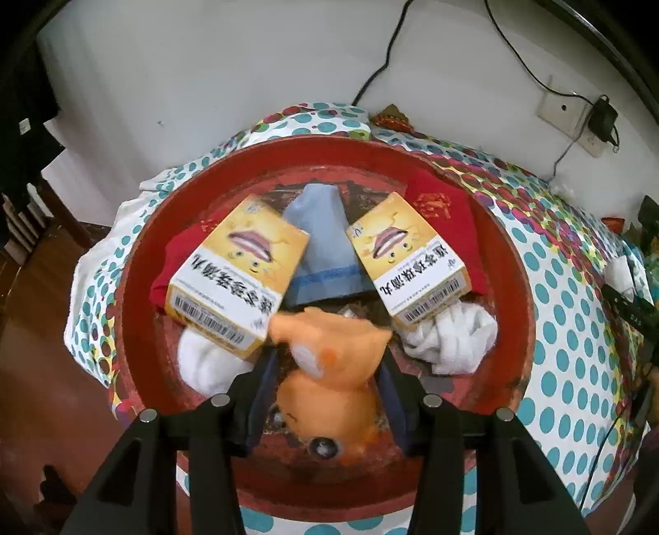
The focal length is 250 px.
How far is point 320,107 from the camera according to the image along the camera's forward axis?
30.7 centimetres

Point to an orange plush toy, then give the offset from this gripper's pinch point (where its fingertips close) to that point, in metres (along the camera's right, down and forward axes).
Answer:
(329,370), offset (0.002, 0.001, -0.031)

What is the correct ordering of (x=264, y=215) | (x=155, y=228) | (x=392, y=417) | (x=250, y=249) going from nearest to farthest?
(x=392, y=417)
(x=250, y=249)
(x=264, y=215)
(x=155, y=228)

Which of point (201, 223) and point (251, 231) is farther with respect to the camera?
point (201, 223)

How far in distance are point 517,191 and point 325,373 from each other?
375mm

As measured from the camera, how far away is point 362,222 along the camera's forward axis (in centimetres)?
17.8

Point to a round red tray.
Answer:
(136, 263)

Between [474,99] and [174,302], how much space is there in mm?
436

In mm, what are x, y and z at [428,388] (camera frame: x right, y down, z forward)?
(71, 71, 152)

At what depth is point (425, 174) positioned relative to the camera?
18.7 centimetres

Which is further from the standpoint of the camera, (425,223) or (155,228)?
(155,228)

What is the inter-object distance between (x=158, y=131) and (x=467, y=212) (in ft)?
2.112

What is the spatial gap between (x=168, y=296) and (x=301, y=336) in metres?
0.064

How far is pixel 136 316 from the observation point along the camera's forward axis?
0.147m

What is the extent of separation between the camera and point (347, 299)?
0.586ft

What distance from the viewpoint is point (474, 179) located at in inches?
10.86

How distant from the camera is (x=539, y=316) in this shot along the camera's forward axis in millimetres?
180

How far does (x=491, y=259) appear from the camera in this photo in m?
0.192

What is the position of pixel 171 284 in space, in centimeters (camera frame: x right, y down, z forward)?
(-6.8, 0.1, 9.8)

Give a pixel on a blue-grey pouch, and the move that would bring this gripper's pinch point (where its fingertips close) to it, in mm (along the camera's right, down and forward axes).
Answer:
[321,251], offset (-2, -56, 38)
